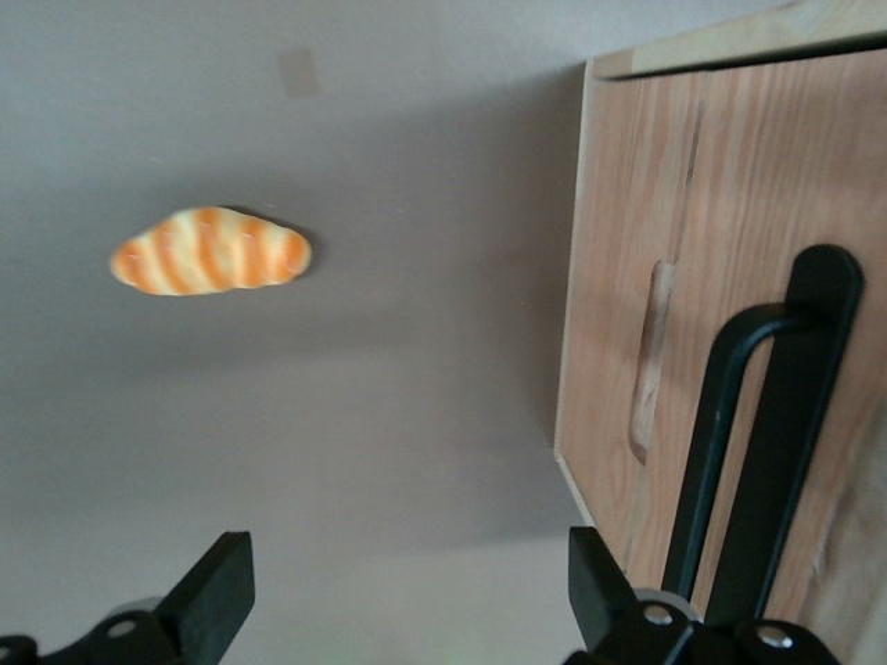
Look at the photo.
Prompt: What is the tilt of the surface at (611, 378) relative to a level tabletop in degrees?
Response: 90

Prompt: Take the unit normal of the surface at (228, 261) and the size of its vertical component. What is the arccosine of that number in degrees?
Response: 11

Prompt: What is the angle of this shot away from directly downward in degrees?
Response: 22

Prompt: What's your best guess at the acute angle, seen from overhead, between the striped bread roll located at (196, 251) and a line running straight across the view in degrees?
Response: 5

